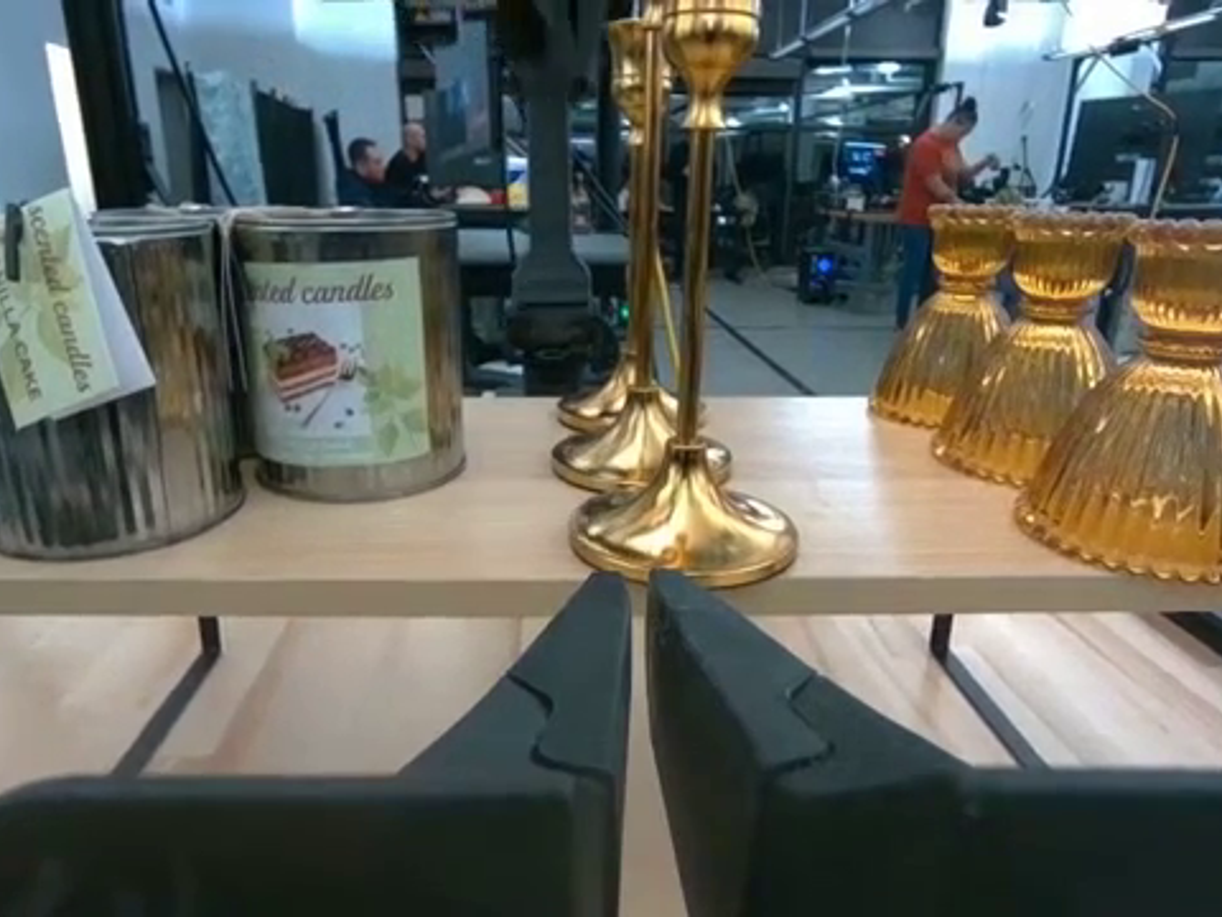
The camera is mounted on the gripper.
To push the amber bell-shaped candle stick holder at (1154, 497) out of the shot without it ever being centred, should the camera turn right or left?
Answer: left
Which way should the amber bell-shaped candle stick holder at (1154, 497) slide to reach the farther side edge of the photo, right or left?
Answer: left
